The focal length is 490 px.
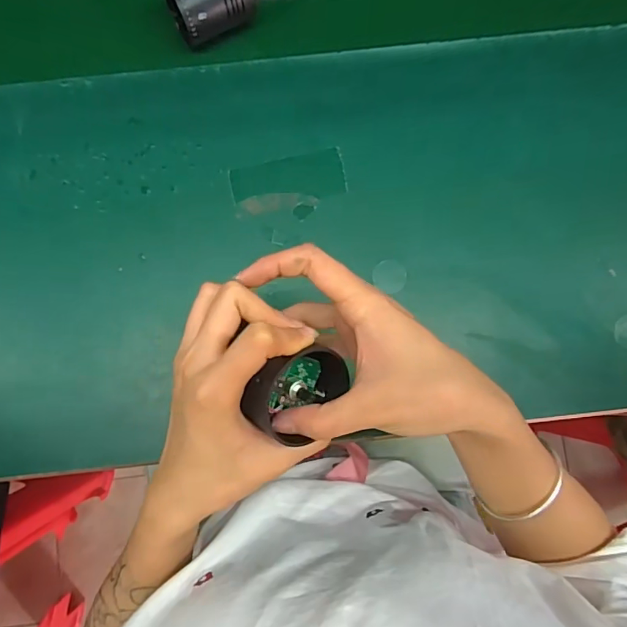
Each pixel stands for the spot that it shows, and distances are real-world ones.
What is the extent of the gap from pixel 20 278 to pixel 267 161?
0.782 feet

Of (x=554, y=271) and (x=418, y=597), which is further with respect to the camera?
(x=554, y=271)

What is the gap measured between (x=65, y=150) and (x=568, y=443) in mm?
1214

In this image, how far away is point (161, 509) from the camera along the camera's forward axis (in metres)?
0.261

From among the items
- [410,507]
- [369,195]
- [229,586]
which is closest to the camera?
[229,586]

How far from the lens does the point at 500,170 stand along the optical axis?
46.2 centimetres

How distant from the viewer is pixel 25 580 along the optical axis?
1.053m

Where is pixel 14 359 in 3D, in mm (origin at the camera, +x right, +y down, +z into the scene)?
(-256, 39, 395)

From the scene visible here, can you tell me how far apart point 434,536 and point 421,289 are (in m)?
0.210

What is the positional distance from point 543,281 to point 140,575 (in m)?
0.399

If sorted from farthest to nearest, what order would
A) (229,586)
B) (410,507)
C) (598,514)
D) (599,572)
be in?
(410,507) > (598,514) > (599,572) > (229,586)

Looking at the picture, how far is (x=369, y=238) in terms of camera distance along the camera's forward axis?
1.449ft

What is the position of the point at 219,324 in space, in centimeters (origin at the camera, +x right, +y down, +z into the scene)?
(-4.9, 0.6, 24.5)

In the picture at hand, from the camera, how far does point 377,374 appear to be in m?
0.244

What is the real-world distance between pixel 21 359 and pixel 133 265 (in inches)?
4.85

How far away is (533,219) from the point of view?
18.14 inches

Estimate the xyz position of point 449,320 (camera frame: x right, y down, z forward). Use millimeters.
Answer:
(116, 6, 436)

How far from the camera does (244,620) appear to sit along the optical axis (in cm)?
24.6

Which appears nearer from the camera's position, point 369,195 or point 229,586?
point 229,586

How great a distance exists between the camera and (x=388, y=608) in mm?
245

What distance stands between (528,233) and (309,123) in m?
0.218

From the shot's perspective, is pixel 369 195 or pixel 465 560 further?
pixel 369 195

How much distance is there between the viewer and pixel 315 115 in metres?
0.446
